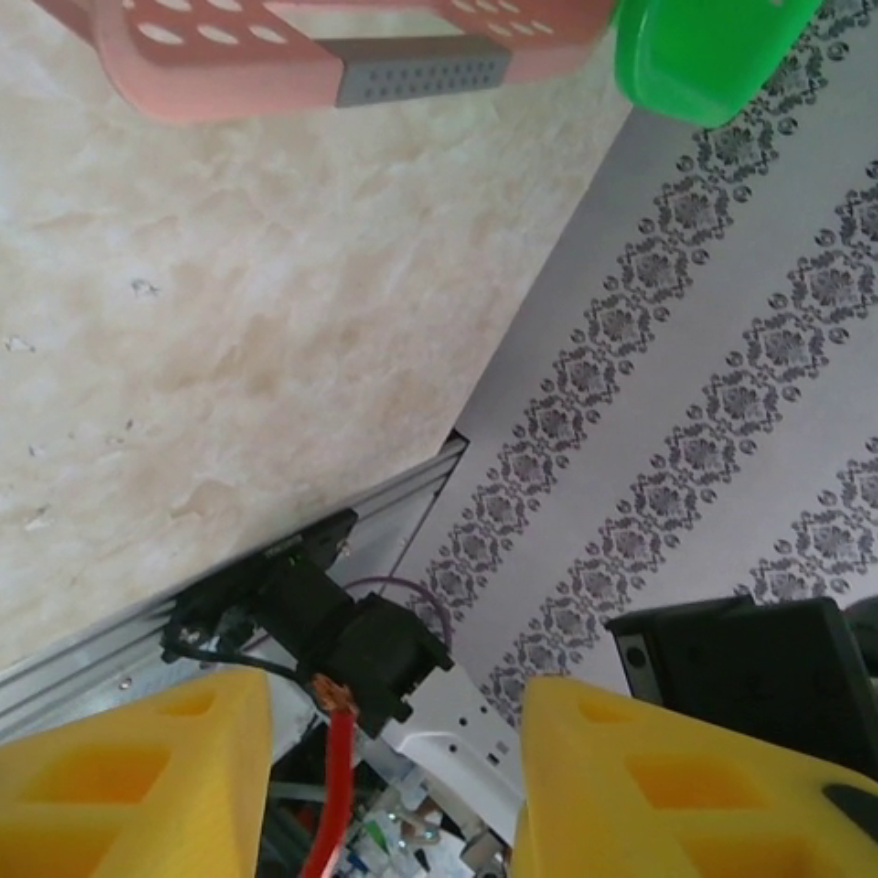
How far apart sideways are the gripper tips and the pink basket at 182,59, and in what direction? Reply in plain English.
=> The left/right displacement of the pink basket at 182,59 relative to the tool tip is 4.1 cm left.
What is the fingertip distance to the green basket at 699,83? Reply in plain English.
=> Measured from the fingertips, the green basket at 699,83 is 38.7 cm away.
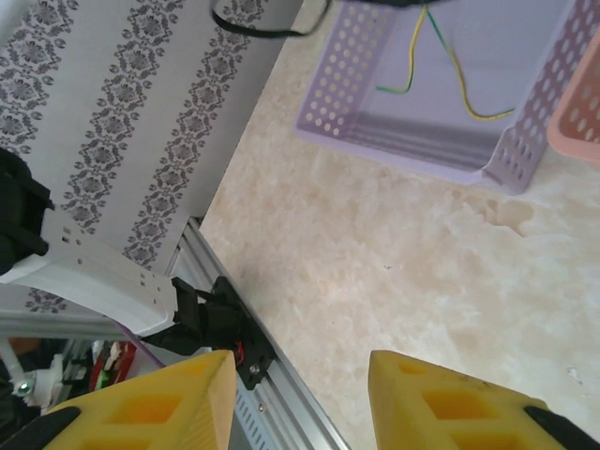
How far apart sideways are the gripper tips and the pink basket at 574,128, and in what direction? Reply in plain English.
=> The left/right displacement of the pink basket at 574,128 relative to the tool tip is 17.6 cm right.
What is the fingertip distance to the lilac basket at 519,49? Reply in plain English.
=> Measured from the fingertips, the lilac basket at 519,49 is 37.5 cm away.
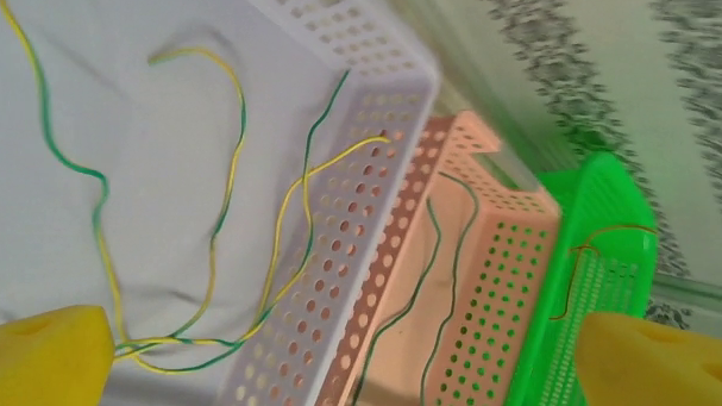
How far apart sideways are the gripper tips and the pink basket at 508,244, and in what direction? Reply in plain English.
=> The left/right displacement of the pink basket at 508,244 relative to the tool tip is 17.5 cm right.
